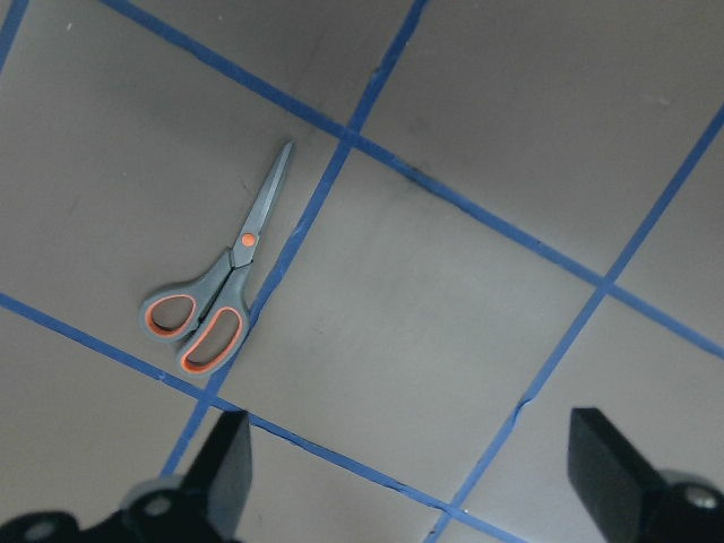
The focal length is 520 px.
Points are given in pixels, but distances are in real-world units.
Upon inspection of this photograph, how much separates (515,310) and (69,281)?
34.9cm

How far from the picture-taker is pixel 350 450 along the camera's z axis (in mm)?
438

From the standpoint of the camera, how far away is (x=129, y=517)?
0.325 feet

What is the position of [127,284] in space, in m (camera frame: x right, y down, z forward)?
(-0.186, 0.011, 0.405)

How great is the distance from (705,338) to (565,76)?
24.3cm

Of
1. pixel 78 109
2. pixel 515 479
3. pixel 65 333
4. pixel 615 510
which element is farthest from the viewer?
pixel 515 479

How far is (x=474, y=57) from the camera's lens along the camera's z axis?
38.2 centimetres

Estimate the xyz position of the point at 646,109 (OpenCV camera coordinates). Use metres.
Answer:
(0.211, -0.121, 0.394)

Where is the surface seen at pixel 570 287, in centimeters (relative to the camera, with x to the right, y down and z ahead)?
(16.3, 1.4, 41.8)

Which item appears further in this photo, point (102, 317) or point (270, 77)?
point (102, 317)

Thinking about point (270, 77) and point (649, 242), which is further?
point (649, 242)

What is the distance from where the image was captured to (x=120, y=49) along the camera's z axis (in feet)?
1.212

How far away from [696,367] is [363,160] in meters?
0.324

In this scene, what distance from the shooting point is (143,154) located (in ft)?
1.266

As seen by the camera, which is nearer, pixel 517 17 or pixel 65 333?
pixel 517 17

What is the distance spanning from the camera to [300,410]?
0.430 metres

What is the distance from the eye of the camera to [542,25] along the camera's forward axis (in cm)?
37.9

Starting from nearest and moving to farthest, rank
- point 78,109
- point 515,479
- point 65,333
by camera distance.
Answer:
1. point 78,109
2. point 65,333
3. point 515,479

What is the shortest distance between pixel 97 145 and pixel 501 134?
0.980 feet

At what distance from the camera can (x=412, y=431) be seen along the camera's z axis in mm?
436

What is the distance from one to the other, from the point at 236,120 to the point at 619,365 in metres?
0.362

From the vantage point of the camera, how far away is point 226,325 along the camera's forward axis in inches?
15.97

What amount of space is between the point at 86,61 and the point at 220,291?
0.616 ft
